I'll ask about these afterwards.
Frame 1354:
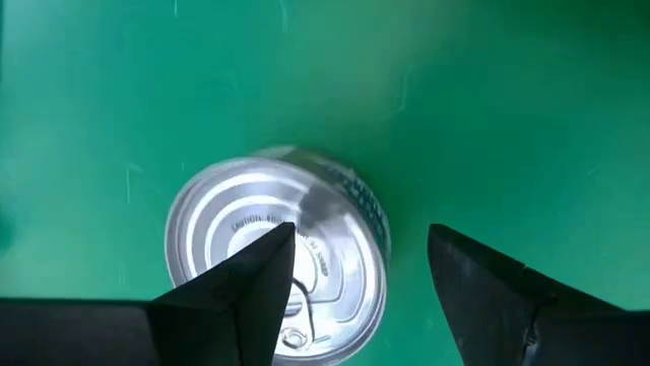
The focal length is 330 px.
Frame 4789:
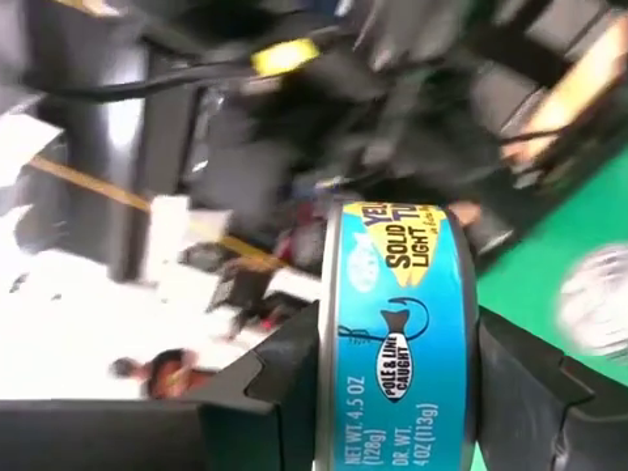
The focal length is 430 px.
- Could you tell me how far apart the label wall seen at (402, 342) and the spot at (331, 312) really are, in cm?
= 1.5
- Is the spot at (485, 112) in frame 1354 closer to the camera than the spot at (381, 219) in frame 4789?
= no
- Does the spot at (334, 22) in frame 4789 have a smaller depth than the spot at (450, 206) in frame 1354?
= no
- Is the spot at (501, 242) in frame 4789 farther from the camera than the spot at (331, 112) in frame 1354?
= yes
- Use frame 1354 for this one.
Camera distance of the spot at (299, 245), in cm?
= 10.9
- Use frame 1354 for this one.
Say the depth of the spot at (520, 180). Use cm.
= 12.0
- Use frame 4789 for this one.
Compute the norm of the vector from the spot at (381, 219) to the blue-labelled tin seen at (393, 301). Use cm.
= 2.0
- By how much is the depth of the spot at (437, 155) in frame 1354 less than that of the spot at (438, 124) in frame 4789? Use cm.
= 5.7
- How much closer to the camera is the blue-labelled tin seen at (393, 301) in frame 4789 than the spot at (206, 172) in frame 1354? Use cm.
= 2.6
